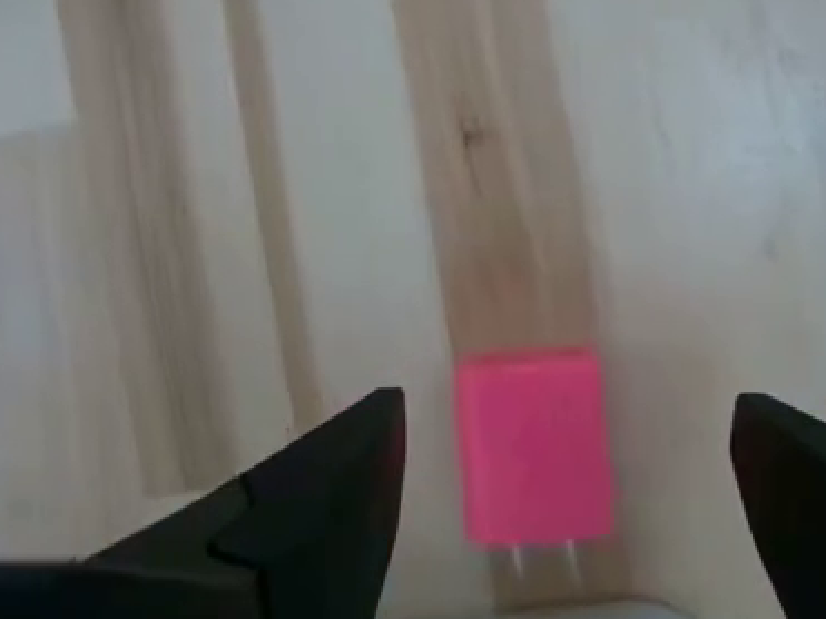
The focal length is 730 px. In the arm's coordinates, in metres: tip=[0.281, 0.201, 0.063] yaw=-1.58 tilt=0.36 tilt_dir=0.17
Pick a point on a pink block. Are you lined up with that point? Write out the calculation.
Pink block: at (533, 450)
Spot straight below the gripper: (567, 385)
Error right in the image ≈ -0.007 m
Error up in the image ≈ -0.014 m
Image right, in the arm's axes = (cos(yaw), sin(yaw)) = (cos(-1.58), sin(-1.58)) = (-0.009, -1.000)
Image up, in the arm's axes = (-sin(yaw), cos(yaw)) = (1.000, -0.009)
Move = error right × image right + error up × image up = -0.007 × (-0.009, -1.000) + (-0.014) × (1.000, -0.009) = (-0.014, 0.007) m
Goal = tip + move = (0.281, 0.201) + (-0.014, 0.007) = (0.267, 0.208) m
Distance to move = √((-0.014)² + 0.007²) = 0.016 m
Lined up (within 0.02 m)? 0.016 < 0.02, so yes
